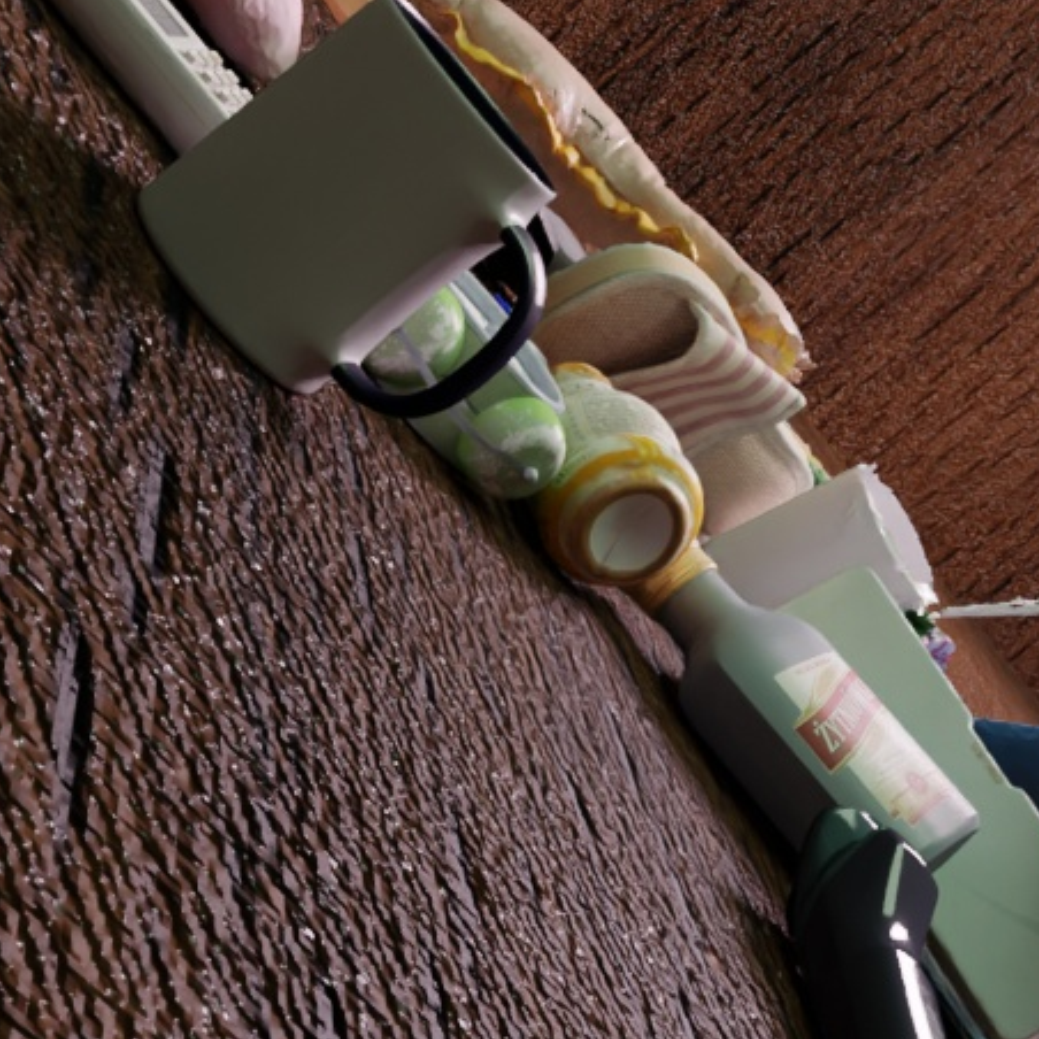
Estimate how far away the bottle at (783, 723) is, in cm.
81.0
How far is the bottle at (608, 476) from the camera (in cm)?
81.8
